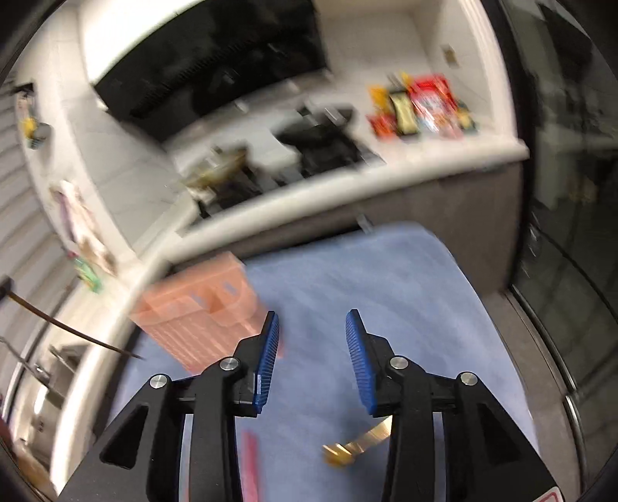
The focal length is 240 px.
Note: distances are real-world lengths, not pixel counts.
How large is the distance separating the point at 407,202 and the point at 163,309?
2.174ft

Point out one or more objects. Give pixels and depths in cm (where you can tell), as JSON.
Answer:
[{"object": "basket", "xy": [201, 317], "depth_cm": 26.9}, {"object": "gold fork", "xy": [348, 449], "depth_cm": 19.7}, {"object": "mat", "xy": [404, 289], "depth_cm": 35.3}, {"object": "brown chopstick", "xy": [70, 329]}]

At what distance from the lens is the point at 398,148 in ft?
2.434

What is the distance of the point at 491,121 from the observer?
60.8cm

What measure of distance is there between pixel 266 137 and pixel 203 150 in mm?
337

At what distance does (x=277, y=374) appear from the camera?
0.307m

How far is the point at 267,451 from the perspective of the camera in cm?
21.6

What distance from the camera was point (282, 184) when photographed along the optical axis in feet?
2.542

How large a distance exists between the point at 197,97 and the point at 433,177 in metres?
0.989

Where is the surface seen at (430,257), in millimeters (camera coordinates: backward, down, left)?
(-385, -4, -211)

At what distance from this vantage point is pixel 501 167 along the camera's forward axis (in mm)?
562

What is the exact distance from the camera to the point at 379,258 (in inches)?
16.99

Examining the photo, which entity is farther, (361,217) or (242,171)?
(242,171)

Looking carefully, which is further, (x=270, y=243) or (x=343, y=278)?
(x=270, y=243)

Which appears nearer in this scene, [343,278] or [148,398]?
[148,398]

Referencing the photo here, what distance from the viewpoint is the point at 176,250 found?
70.5cm

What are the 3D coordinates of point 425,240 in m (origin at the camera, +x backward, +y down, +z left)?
(-0.425, -0.037, -0.221)

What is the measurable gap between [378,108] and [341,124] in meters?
0.418
